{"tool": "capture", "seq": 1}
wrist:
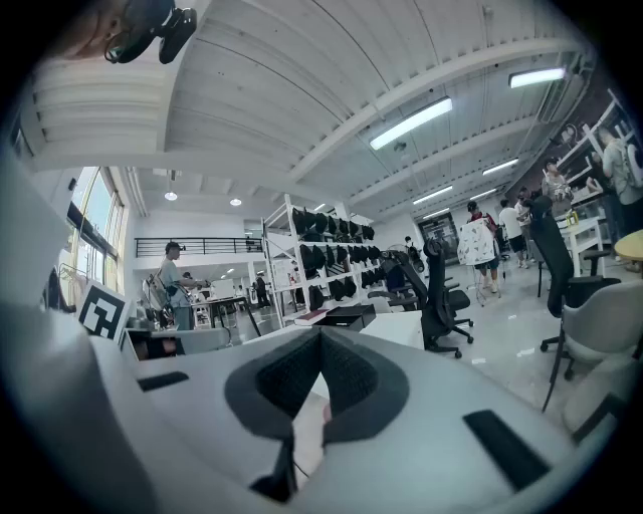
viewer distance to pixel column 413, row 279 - 4.8 feet
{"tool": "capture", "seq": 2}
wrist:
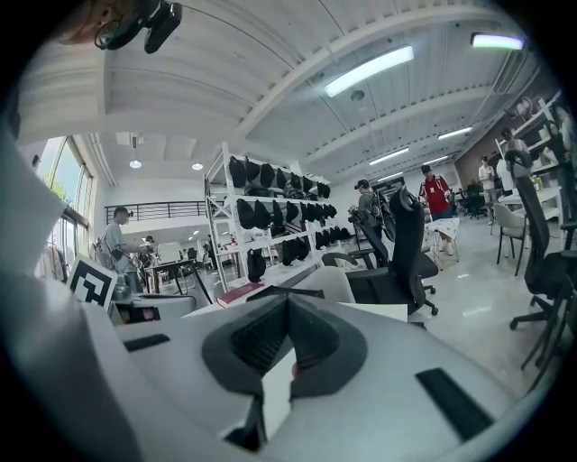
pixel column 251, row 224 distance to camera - 3.4 feet
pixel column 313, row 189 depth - 7.2 feet
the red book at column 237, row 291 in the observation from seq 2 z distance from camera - 2.1 feet
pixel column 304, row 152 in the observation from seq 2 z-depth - 9.5 feet
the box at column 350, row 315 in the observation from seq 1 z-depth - 2.3 feet
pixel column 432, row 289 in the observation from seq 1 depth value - 3.7 feet
